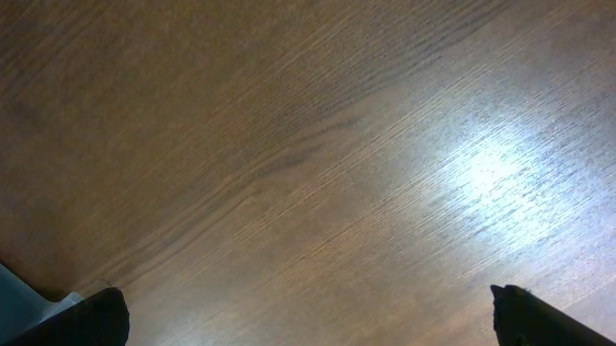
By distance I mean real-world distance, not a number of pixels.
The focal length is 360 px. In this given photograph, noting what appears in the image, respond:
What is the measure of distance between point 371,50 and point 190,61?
13.3 centimetres

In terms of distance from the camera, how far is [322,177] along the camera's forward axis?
29.4cm

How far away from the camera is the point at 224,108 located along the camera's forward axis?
27.0 cm

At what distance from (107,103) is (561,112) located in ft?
1.165

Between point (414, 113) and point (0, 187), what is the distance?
13.29 inches

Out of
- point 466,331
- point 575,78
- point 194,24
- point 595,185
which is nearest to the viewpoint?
point 194,24

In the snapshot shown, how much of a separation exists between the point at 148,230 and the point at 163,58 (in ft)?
0.468

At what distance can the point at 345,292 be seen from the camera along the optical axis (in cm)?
33.3

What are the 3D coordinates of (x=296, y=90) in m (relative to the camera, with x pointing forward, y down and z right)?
(0.269, -0.062, -0.009)

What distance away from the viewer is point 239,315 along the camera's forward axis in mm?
333

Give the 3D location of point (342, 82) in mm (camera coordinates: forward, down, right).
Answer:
(270, -68, 26)

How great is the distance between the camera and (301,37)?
258mm

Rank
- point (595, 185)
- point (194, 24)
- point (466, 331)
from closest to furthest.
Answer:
1. point (194, 24)
2. point (595, 185)
3. point (466, 331)

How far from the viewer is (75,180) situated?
0.918 feet

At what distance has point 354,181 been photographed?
0.973 feet

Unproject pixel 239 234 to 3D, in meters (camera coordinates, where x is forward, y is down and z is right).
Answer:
(0.305, 0.054, -0.059)

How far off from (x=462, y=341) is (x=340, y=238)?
179 millimetres

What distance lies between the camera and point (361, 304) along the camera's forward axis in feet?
1.109

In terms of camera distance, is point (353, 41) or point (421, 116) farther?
point (421, 116)

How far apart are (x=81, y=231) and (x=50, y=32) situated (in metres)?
0.158

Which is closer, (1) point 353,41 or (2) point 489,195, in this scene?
(1) point 353,41

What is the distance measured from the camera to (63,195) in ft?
0.928

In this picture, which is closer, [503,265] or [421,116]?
[421,116]
